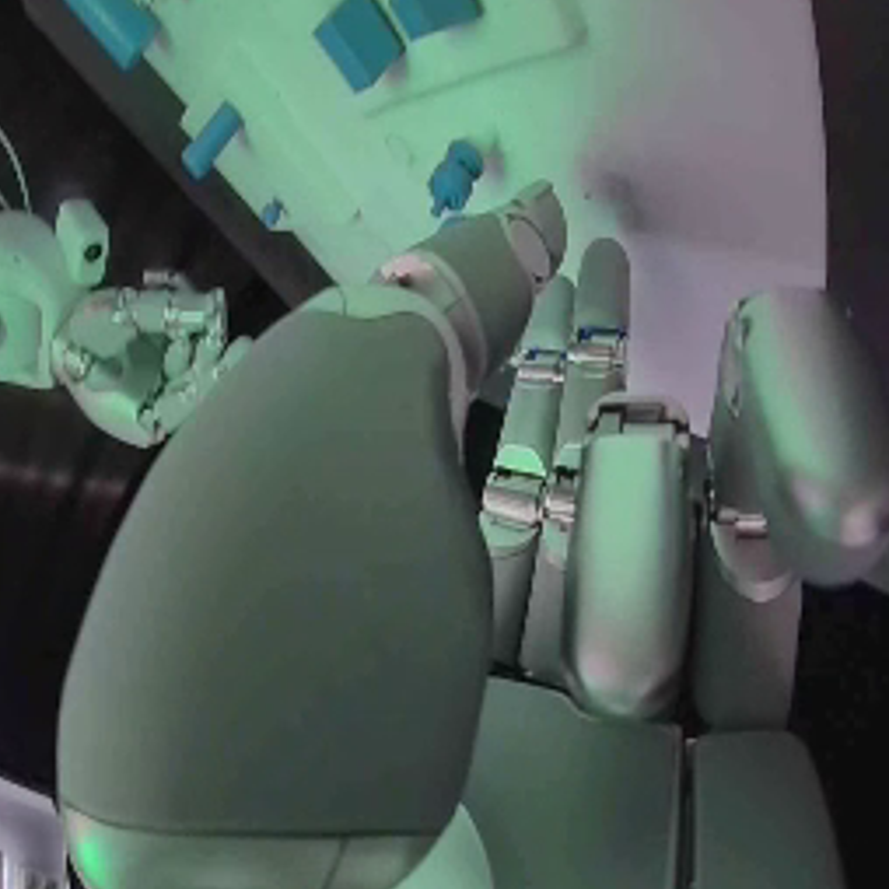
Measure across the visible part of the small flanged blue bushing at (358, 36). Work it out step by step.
True size ≈ 2.0 cm
Opposite edges: (339, 8), (382, 72)
Size in the image = sqrt((382 - 339)^2 + (72 - 8)^2) = 77 px
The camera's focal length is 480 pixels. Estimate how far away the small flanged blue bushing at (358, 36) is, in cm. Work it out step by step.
Depth = focal length * true size / size in the image = 480 * 2.0 / 77 = 12.5 cm
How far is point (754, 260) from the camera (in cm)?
11.3
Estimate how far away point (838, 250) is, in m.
0.089
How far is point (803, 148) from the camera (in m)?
0.080
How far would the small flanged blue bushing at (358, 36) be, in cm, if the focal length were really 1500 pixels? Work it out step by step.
Depth = focal length * true size / size in the image = 1500 * 2.0 / 77 = 39.0 cm
